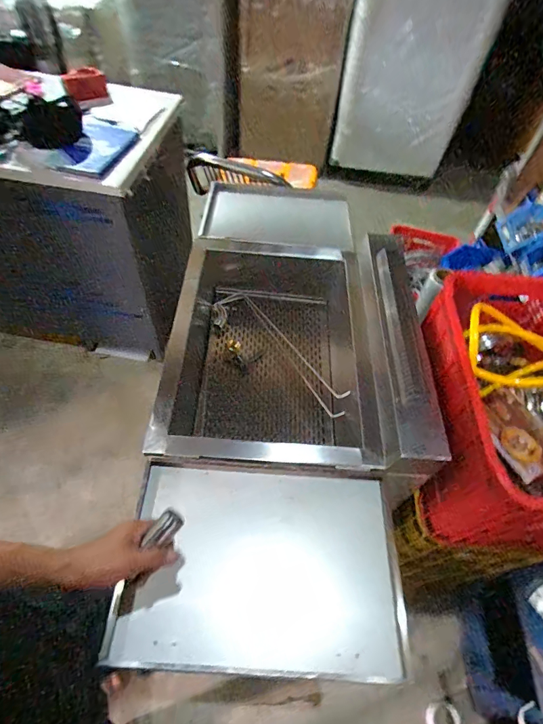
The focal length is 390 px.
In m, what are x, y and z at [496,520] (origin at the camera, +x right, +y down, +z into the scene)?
(0.419, 0.297, 0.715)

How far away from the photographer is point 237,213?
55.05 inches

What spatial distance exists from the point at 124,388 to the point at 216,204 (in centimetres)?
89.9

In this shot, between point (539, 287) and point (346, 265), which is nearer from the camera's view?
point (539, 287)

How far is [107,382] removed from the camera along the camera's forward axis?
1.766 m

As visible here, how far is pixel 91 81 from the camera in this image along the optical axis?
4.895ft

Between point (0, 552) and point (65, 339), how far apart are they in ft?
5.513

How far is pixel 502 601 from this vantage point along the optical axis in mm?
1205

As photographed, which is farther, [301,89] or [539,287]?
[301,89]

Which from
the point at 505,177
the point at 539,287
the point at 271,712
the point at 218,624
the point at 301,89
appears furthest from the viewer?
the point at 301,89

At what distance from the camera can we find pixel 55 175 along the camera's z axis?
1.212 metres

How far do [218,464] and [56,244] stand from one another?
1.262m

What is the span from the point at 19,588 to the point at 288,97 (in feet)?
9.093

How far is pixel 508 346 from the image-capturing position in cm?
89.4

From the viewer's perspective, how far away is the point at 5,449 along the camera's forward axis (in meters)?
1.507

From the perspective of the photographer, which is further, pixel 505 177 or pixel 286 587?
pixel 505 177

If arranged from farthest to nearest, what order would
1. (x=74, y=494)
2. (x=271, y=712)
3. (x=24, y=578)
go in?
(x=74, y=494) → (x=271, y=712) → (x=24, y=578)

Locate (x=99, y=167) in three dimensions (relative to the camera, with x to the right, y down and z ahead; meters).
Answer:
(-0.500, -0.557, 1.179)

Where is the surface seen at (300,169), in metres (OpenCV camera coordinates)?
(0.120, -0.786, 1.700)

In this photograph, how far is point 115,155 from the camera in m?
1.299

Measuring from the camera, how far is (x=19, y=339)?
1864 millimetres

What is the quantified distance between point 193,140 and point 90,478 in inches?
81.71

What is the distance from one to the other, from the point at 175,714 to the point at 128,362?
1417 millimetres
